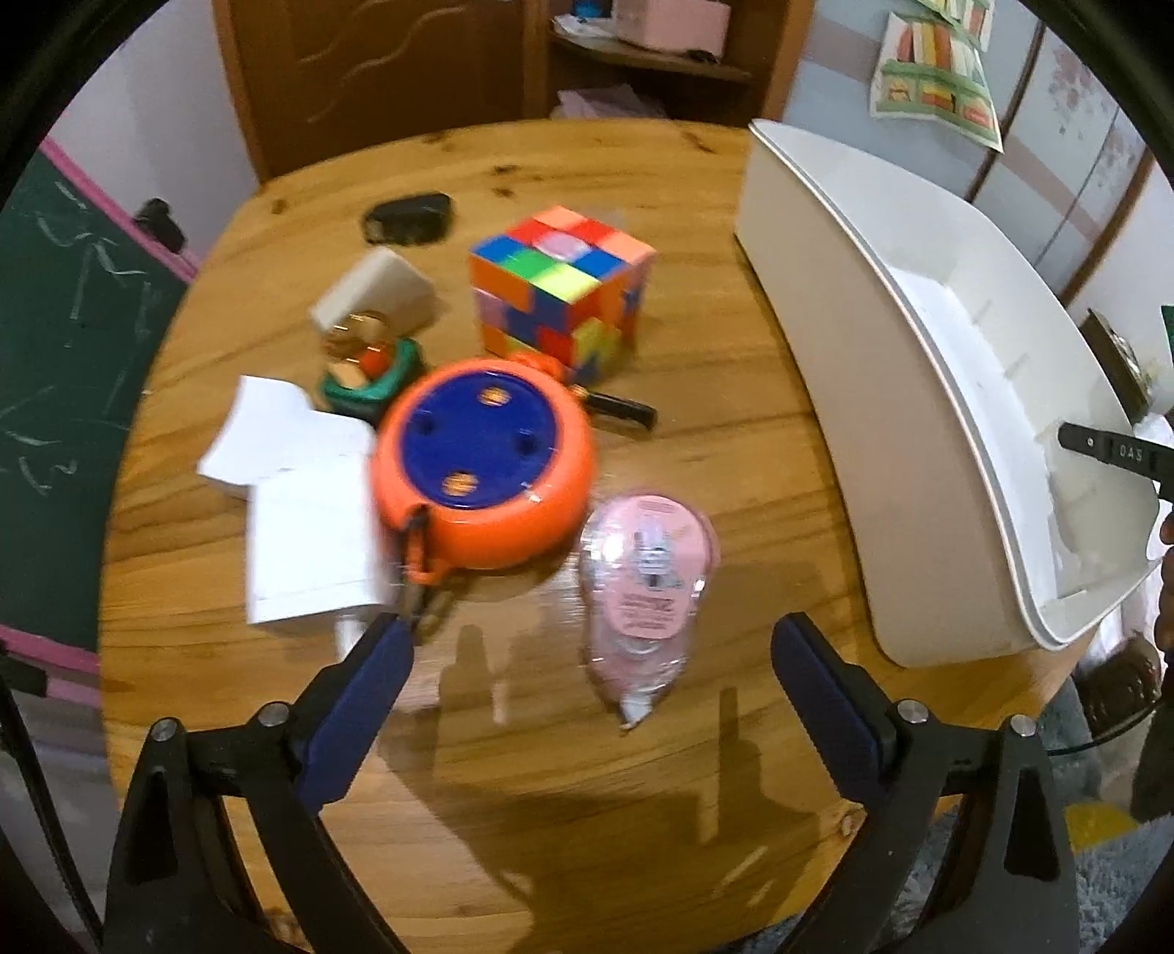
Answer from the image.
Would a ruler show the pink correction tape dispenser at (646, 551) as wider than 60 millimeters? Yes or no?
No.
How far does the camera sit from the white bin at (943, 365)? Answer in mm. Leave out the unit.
106
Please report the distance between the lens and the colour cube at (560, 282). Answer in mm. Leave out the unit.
154
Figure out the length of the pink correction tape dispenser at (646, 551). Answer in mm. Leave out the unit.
71
